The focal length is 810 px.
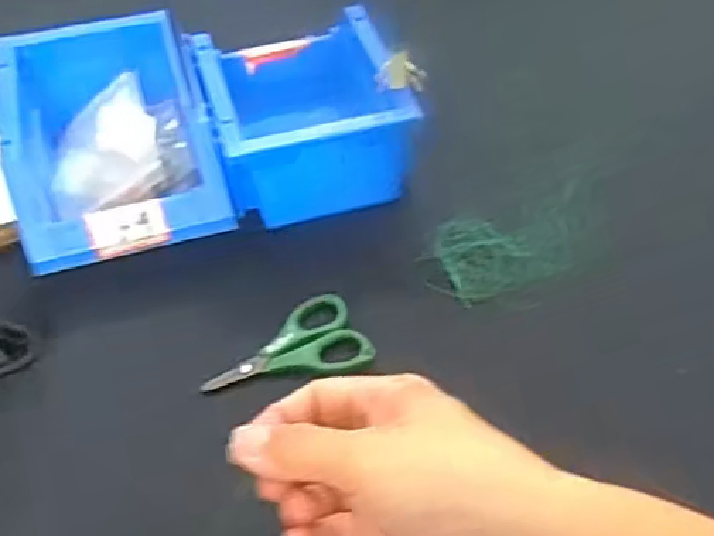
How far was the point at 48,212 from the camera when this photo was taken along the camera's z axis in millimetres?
545

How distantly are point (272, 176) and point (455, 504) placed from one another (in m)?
0.326

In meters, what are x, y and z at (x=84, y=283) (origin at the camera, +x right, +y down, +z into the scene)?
(-0.185, 0.012, 0.578)

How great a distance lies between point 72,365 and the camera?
570 millimetres

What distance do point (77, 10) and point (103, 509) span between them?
53.1 cm

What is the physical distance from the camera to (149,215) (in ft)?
1.741

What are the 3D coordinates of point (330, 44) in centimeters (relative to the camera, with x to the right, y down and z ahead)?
(-1.9, -17.2, 64.9)

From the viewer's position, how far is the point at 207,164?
1.761ft

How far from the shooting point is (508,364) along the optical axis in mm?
969

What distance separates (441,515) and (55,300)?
38.1 cm

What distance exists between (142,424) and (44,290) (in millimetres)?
115

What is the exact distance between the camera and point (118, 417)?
1.919 feet

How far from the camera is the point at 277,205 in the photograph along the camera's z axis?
1.845ft

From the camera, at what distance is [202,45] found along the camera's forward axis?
0.590m

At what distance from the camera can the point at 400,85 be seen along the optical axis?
1.767ft

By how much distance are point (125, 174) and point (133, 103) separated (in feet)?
0.189

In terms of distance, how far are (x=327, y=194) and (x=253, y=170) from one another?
58 mm

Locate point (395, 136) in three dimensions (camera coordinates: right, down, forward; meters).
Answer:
(0.027, -0.089, 0.565)
